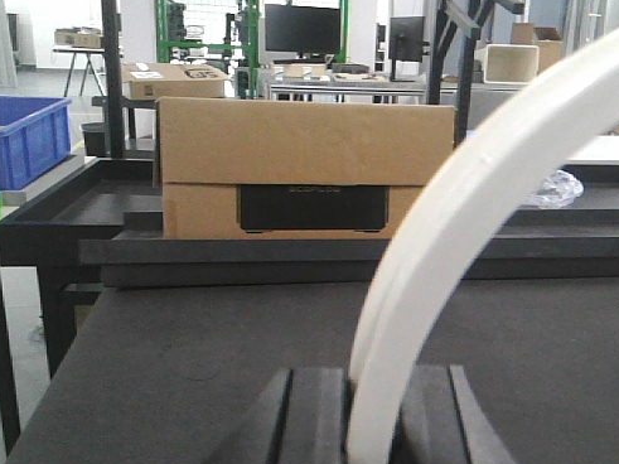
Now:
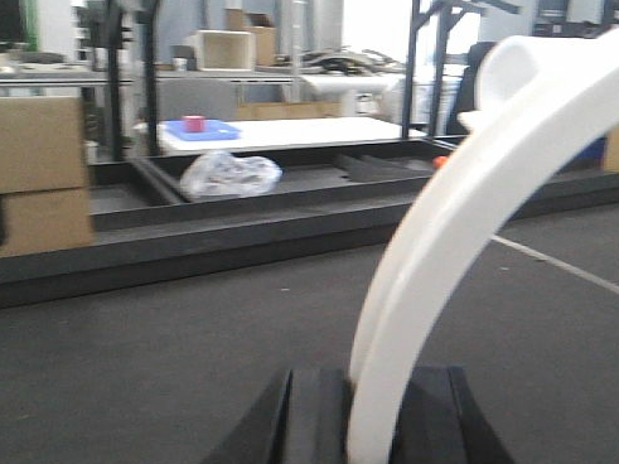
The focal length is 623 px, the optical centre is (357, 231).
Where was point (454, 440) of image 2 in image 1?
on the gripper
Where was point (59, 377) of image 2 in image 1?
[211, 354]
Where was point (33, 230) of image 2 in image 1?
[185, 214]
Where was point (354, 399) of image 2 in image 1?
on the gripper
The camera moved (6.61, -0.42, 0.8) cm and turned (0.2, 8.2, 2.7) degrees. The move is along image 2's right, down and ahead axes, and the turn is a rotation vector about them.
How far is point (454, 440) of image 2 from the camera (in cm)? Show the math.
In image 1: it moves with the camera, so can't triangulate
Depth by eye ≈ 9.5 cm
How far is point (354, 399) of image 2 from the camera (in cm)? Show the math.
In image 1: it moves with the camera, so can't triangulate
Depth by eye ≈ 9.9 cm
